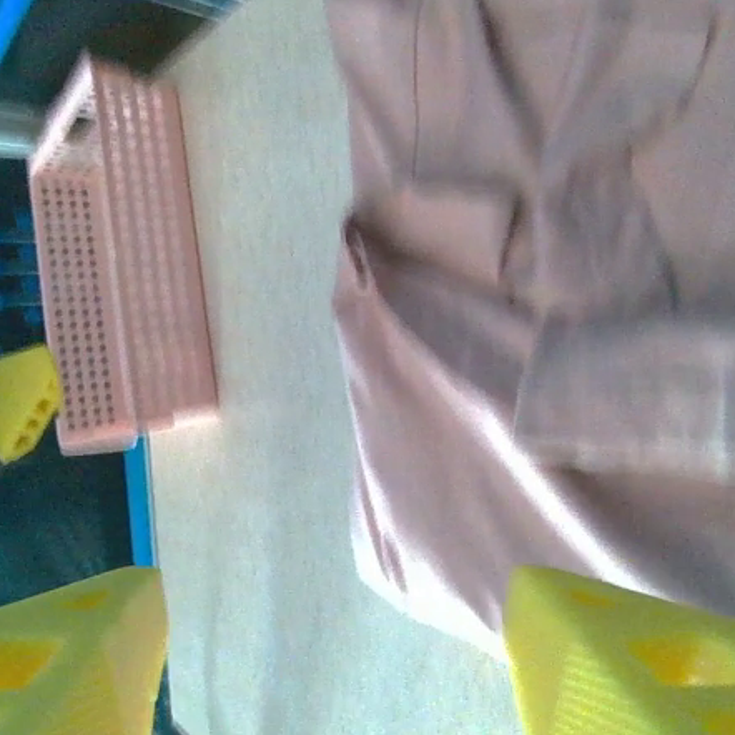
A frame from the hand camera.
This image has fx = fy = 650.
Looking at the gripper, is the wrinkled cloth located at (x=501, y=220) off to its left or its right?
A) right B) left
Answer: A) right
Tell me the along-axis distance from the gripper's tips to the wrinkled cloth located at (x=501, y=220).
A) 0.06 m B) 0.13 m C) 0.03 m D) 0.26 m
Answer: D) 0.26 m
